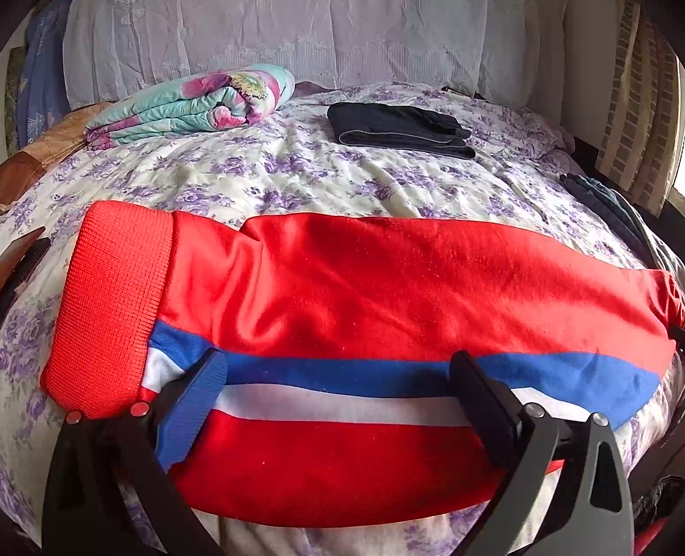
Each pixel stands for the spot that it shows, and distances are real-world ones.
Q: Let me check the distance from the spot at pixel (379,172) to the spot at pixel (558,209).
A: 32.5 cm.
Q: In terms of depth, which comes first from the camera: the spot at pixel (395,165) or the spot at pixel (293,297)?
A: The spot at pixel (293,297).
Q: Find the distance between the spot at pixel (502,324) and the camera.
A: 12.2 cm.
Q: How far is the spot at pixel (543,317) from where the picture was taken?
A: 12.5 cm.
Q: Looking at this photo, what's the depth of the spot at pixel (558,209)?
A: 34.3 cm.
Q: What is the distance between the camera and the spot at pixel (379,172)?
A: 29.7 cm.
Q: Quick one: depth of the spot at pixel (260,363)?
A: 10.6 cm.
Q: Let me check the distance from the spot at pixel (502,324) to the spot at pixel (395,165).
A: 27.4 cm.
